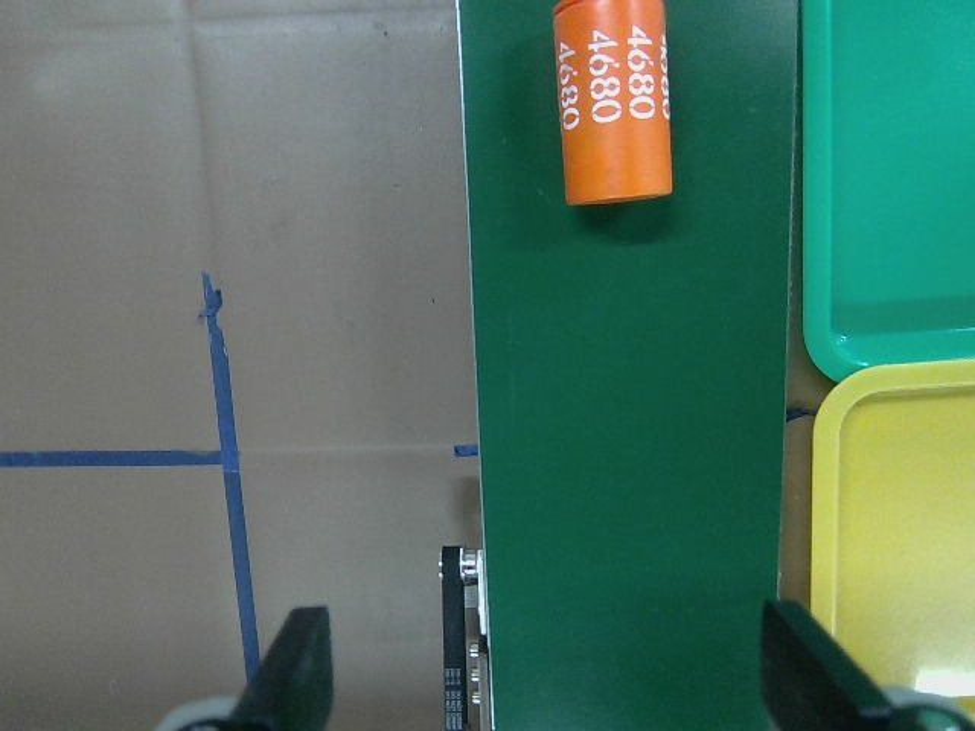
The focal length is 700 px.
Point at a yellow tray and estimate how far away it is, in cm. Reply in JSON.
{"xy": [891, 587], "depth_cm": 42.6}
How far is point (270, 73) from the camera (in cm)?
38.6
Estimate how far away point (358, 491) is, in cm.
42.9
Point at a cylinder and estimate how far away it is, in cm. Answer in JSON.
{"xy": [611, 41], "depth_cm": 27.5}
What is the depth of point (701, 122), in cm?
31.4
